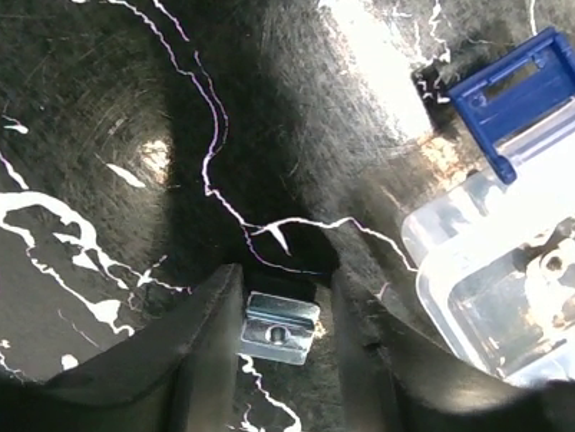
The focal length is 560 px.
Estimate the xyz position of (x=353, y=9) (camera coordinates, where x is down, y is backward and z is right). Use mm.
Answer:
(-48, -130, 15)

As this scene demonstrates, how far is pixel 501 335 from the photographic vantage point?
16.4cm

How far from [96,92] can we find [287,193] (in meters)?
0.053

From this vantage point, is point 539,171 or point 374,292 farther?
point 374,292

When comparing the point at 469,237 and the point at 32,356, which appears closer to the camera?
the point at 469,237

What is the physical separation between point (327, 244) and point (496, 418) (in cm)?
11.3

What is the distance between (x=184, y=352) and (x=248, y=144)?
67mm

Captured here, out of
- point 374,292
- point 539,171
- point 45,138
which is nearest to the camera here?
point 539,171

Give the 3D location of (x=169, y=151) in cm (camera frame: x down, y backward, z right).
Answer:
(-1.6, -13.9, -2.9)

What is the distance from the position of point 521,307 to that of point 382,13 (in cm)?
9.2

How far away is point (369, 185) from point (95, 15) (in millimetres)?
78

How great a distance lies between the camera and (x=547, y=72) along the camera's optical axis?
0.119 metres

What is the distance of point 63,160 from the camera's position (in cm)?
13.9

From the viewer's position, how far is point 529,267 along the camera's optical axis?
0.155m

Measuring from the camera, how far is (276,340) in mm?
151

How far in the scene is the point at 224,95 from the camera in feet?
0.444

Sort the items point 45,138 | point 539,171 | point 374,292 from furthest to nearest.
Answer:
point 374,292, point 45,138, point 539,171

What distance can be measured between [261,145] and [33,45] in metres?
0.058

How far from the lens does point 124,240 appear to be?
0.147m

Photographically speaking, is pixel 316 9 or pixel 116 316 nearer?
pixel 316 9

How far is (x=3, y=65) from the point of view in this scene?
130 mm

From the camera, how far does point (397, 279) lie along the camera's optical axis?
156 mm

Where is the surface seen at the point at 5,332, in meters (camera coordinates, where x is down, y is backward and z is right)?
(0.032, -0.154, -0.078)
